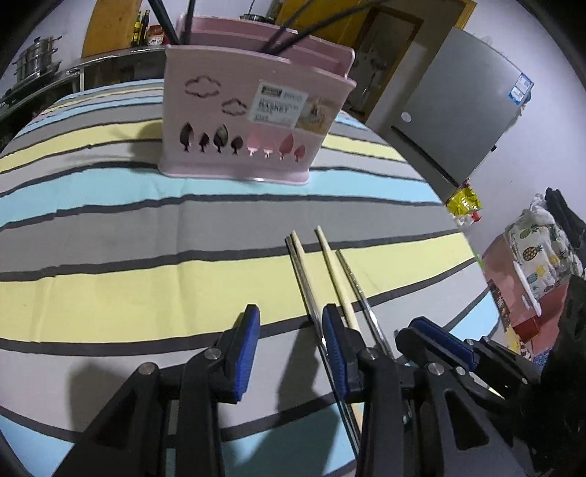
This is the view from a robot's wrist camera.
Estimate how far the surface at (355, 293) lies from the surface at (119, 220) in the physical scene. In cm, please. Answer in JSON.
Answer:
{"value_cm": 17.8}
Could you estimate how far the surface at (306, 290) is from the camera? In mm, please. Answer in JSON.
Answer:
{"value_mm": 144}
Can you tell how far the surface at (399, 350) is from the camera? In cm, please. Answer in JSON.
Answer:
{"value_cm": 12.1}
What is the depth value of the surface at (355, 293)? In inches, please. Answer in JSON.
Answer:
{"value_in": 6.1}
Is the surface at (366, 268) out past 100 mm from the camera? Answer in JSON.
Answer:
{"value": true}
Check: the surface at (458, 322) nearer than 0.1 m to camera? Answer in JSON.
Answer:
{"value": false}
